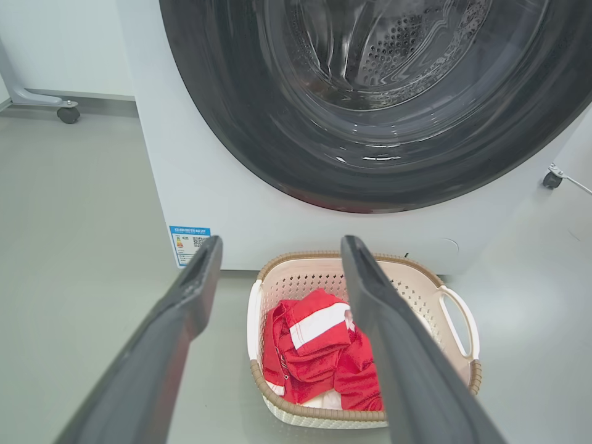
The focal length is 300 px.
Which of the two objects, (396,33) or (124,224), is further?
(124,224)

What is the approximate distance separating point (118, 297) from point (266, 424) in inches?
12.92

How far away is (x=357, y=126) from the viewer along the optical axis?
0.407m

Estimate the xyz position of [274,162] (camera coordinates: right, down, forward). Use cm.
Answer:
(-2.9, -8.0, 40.8)

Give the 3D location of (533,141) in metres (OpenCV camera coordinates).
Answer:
(0.307, -0.104, 0.402)

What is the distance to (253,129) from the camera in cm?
38.1

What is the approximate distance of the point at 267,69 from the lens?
0.357m

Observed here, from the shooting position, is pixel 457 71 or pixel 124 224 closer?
pixel 457 71

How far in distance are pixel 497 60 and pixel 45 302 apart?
0.747 m

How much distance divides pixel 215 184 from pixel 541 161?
49.2cm

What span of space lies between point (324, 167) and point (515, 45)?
254 millimetres

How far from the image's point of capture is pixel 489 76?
1.234 ft

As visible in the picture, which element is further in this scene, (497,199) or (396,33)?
(497,199)

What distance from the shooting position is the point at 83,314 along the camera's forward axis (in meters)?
0.477

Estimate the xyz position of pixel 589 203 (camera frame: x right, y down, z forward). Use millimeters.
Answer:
(1025, -66, 1072)

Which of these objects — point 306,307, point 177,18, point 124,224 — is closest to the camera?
point 177,18

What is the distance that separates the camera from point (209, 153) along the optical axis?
0.428 metres

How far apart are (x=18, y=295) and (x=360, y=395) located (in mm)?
575

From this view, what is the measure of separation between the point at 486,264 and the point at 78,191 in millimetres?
992

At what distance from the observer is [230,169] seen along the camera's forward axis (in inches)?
17.64

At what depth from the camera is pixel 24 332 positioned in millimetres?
437

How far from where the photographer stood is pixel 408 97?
0.405 meters

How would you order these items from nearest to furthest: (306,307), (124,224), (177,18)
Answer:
1. (177,18)
2. (306,307)
3. (124,224)
